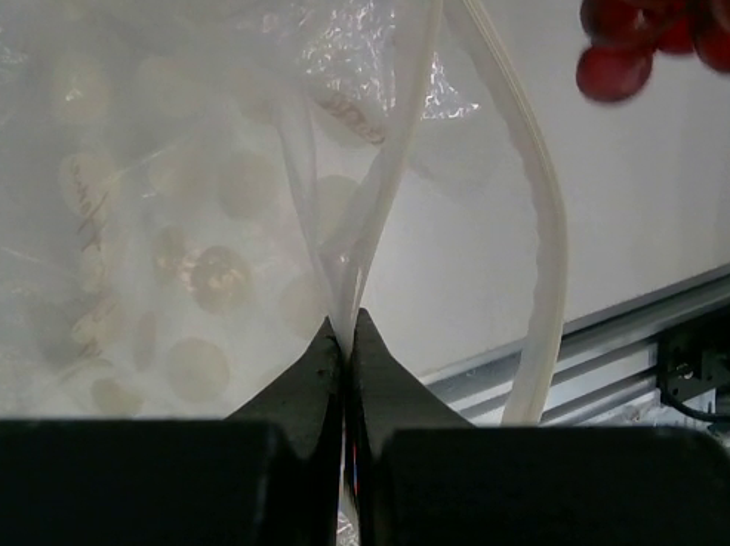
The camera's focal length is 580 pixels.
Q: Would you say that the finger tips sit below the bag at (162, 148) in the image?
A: yes
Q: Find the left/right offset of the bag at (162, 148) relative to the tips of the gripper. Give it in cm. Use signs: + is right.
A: -9.5
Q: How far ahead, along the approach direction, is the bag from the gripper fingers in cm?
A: 14.5
